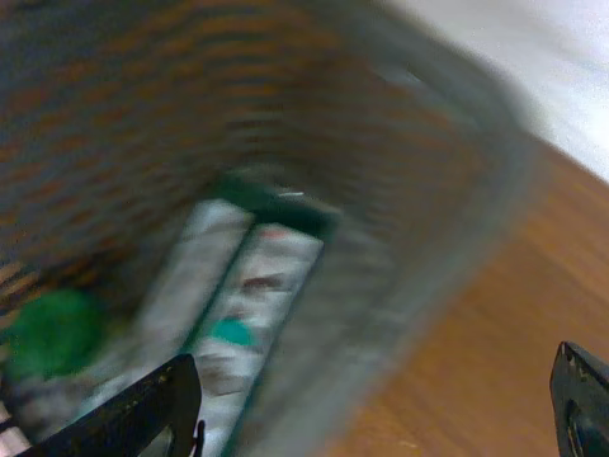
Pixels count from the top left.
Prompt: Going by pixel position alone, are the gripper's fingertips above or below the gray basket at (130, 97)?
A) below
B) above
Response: A) below

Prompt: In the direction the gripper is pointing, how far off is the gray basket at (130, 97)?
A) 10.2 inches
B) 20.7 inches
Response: A) 10.2 inches

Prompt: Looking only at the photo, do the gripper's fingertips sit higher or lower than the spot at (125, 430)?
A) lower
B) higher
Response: B) higher

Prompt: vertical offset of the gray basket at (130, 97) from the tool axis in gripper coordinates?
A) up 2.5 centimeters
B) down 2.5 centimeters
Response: A) up 2.5 centimeters

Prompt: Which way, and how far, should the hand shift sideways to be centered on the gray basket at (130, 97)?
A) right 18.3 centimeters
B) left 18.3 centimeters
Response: B) left 18.3 centimeters

